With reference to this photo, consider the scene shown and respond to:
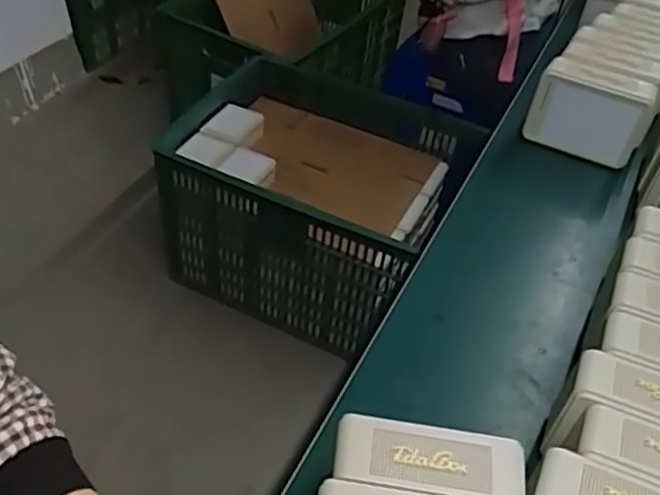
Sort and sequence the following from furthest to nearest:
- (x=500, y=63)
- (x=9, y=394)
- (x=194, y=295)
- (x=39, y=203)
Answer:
(x=39, y=203), (x=194, y=295), (x=500, y=63), (x=9, y=394)

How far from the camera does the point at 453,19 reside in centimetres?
162.5

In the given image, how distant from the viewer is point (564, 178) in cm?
94.8

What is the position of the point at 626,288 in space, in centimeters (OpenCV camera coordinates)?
(26.8, 3.8, 64.2)

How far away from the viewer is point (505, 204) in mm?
878

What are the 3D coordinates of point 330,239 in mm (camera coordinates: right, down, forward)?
(-1, -15, 1425)

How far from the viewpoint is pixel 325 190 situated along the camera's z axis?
1682mm

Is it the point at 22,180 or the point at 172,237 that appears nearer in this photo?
the point at 172,237

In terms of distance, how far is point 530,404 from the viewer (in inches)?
26.23

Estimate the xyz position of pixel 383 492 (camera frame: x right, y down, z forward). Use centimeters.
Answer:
(3.7, 17.2, 47.6)

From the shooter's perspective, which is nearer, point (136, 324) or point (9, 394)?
point (9, 394)

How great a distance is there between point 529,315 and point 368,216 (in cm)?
100.6

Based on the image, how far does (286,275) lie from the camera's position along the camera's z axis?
1.550 m

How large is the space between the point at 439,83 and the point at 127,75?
137.1cm

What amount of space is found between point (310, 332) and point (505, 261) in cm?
90.9

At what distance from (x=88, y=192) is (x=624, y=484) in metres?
1.819

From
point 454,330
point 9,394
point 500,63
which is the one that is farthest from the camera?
point 500,63

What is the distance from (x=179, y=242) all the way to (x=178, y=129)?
271mm

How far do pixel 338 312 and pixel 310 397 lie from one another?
248 mm

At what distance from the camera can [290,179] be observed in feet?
5.631

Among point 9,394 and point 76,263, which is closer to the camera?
point 9,394

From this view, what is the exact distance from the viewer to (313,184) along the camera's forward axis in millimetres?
1699

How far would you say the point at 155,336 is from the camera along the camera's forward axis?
5.880 ft
